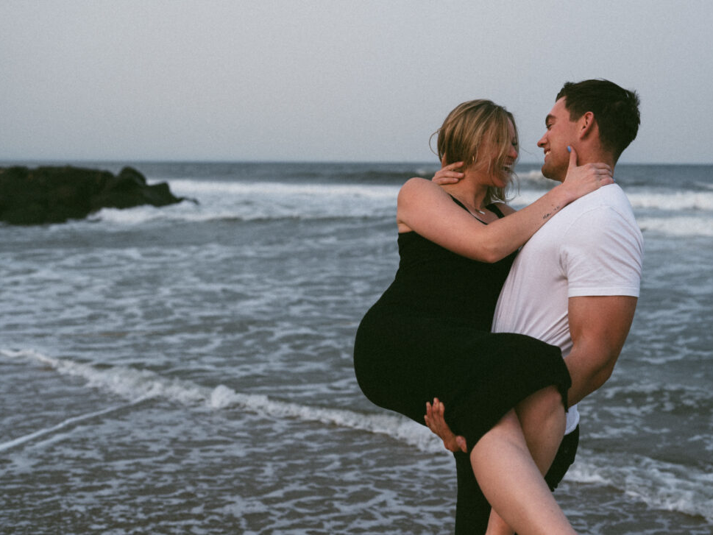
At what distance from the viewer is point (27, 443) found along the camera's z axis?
4.89 meters

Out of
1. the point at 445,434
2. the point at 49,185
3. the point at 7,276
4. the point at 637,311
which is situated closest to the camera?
the point at 445,434

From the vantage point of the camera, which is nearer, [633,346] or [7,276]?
[633,346]

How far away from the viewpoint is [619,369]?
6464 mm

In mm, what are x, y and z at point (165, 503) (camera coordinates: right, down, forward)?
(-1012, 1255, 4041)

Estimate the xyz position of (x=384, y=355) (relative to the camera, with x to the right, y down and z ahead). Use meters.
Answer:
(0.08, 0.27, 2.30)

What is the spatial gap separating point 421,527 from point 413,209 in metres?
2.08

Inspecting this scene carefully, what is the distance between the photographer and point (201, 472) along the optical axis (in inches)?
176

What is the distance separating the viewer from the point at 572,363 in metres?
2.15

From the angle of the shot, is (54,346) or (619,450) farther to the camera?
(54,346)

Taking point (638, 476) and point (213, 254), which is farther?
point (213, 254)

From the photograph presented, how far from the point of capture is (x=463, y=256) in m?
2.35

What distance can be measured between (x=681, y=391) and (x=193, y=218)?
20.8 meters

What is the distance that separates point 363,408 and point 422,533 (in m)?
1.90

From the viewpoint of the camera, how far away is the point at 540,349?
2.05 meters

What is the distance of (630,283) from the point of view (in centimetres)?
216

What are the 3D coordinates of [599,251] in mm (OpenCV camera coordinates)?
(684, -46, 2130)

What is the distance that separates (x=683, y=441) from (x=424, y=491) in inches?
74.8

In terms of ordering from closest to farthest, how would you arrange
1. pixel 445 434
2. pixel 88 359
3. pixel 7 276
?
pixel 445 434, pixel 88 359, pixel 7 276

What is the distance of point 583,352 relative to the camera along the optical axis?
2.17 m

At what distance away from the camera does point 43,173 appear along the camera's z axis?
2745cm

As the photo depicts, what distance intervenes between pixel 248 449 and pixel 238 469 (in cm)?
34

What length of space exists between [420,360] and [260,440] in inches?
121
